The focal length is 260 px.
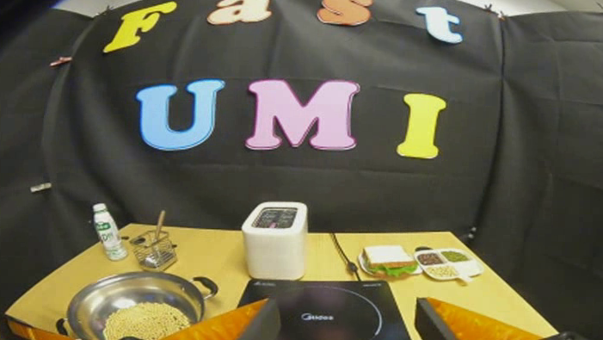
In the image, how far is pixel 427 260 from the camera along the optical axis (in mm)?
577

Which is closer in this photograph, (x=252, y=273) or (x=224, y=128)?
(x=252, y=273)

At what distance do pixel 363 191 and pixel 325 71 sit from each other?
0.526 meters

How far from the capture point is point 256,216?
600mm

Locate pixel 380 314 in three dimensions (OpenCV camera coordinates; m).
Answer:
(0.125, 0.268, 0.353)

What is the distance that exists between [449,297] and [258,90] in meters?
0.917

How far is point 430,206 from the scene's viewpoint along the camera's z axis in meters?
0.938

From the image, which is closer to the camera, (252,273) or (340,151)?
(252,273)

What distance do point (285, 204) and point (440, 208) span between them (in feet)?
2.137

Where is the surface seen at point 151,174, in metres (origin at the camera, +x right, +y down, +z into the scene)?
(-0.623, -0.014, 0.931)

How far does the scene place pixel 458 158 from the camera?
90.3 centimetres

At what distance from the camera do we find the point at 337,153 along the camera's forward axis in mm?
918

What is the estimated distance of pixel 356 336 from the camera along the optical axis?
11.90 inches

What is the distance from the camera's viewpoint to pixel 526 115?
73.3 cm

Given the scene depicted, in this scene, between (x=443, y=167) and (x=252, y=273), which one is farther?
(x=443, y=167)

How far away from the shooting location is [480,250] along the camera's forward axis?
36.01 inches

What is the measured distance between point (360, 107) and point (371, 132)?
0.110 m

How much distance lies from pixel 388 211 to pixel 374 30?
82.6cm

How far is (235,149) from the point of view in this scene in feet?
3.080

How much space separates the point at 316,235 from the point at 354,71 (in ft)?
2.188

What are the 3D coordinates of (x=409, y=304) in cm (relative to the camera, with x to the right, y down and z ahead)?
(20.1, 28.8, 40.5)
